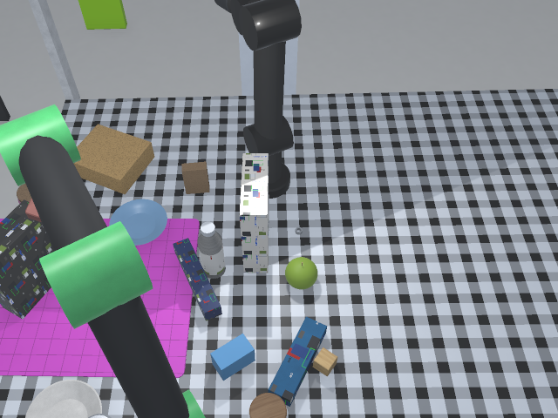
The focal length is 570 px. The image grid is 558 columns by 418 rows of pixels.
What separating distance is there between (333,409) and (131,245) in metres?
0.617

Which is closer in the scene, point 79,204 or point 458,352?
point 79,204

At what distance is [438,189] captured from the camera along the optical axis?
144.8 cm

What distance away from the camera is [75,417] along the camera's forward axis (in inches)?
42.49

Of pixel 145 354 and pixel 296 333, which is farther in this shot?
pixel 296 333

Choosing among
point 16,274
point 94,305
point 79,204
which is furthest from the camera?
point 16,274

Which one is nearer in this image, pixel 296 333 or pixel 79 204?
pixel 79 204

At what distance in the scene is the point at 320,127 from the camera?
158.4 cm

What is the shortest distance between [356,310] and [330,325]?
67 millimetres

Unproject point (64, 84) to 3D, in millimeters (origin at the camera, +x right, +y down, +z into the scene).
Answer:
(-1044, -609, 2701)

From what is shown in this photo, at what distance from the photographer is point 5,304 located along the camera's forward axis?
1182 millimetres

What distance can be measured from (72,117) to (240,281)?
74.4 cm

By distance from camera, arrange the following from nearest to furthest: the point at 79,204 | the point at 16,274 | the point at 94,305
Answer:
the point at 94,305, the point at 79,204, the point at 16,274

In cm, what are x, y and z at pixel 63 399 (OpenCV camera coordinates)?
(-42.7, 37.8, 110.0)

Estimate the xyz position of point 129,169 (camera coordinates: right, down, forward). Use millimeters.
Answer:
(-377, -100, 1409)

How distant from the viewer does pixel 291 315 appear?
122.6 cm

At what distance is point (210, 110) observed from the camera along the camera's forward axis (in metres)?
1.627

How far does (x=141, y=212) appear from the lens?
1.386 m

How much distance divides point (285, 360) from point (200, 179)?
0.505 metres

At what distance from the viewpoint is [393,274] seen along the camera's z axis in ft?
4.239

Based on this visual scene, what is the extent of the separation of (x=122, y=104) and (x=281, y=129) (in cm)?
59.6

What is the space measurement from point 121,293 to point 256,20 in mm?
580

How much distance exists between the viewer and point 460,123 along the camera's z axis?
5.236 feet
